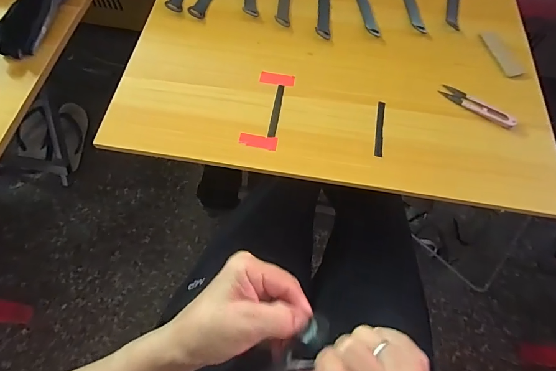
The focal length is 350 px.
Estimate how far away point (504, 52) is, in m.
0.530
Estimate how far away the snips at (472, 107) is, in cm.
48.2
